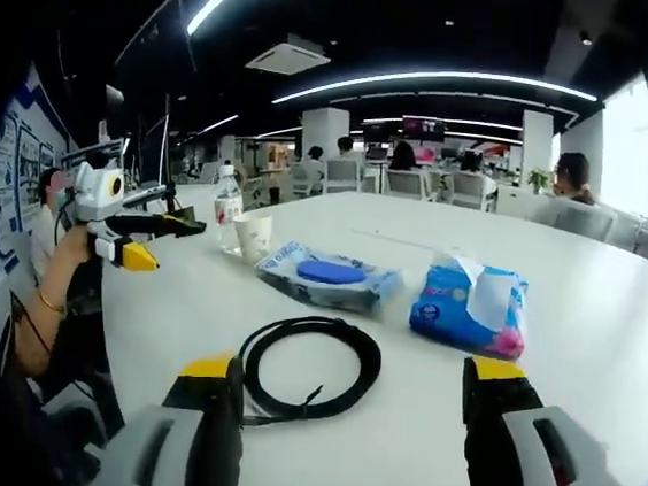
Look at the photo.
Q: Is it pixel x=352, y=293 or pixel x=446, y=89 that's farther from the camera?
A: pixel x=446, y=89
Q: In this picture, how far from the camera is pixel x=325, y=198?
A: 109.1 centimeters
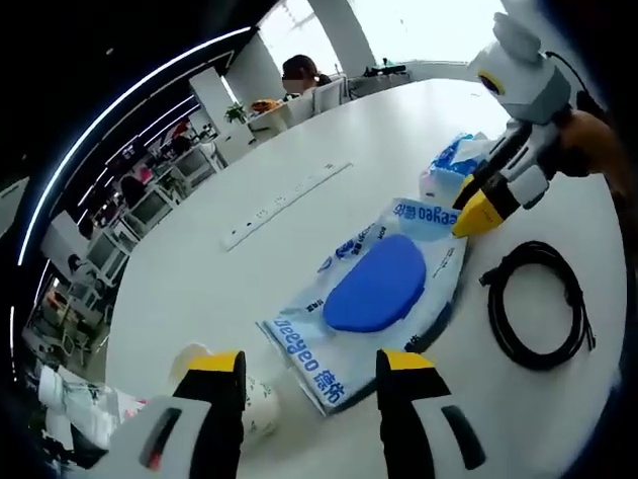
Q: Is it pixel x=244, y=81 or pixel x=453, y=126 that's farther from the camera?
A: pixel x=244, y=81
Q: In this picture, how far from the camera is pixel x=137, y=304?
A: 35.7 centimeters
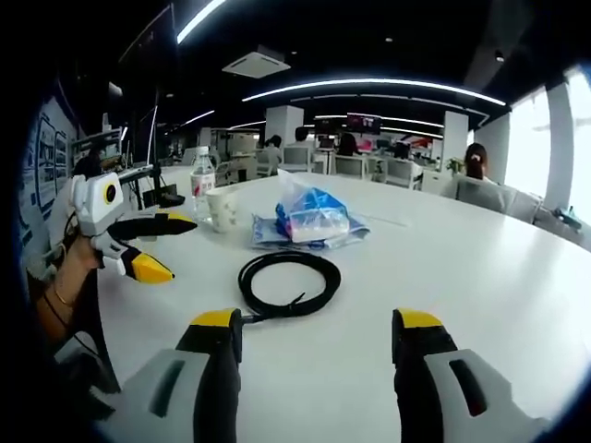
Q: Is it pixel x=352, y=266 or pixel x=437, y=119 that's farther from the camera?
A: pixel x=437, y=119
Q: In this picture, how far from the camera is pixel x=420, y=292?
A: 22.6 centimeters
